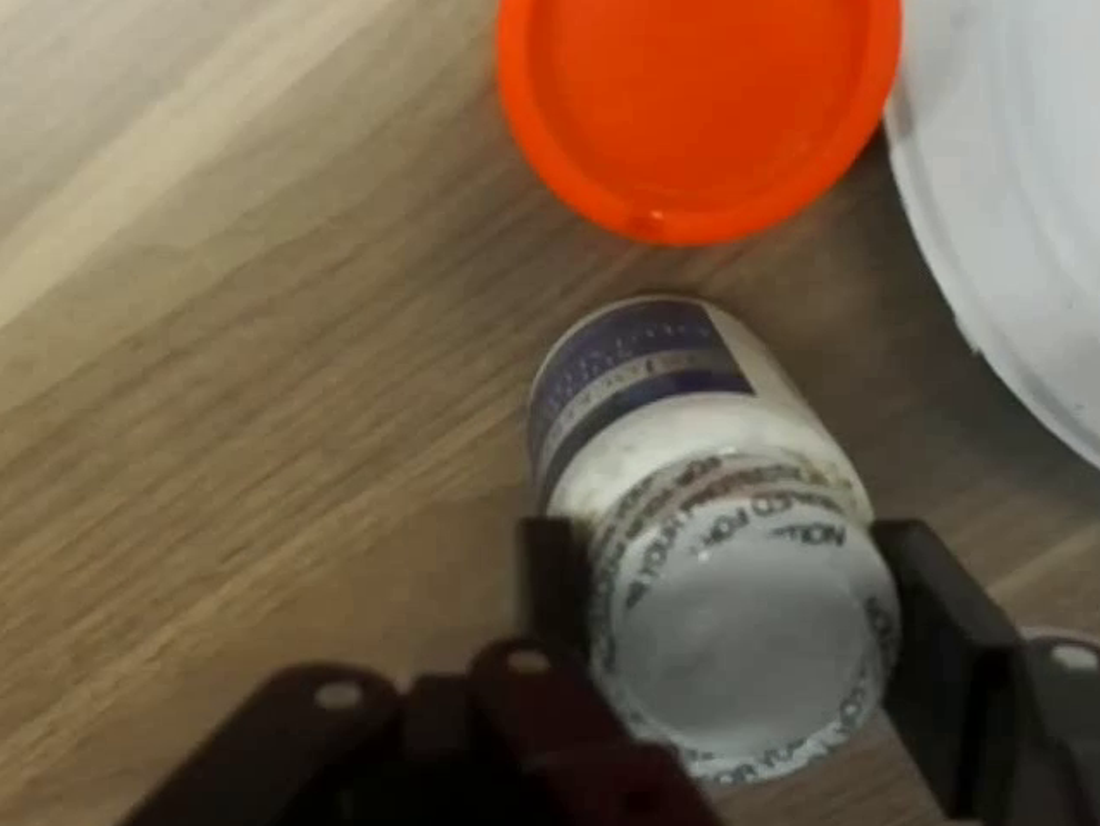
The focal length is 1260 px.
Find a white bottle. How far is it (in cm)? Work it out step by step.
Location: (742, 654)
Endpoints: (589, 574), (862, 487)
Apparent size = √((862 - 589)² + (574 - 487)²) = 287 px
Real size ≈ 3.7 cm
Depth = focal length × real size / apparent size = 1260 × 3.7 / 287 = 16.2 cm
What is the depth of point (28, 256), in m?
0.228
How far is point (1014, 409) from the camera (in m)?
0.230
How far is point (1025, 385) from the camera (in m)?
0.209
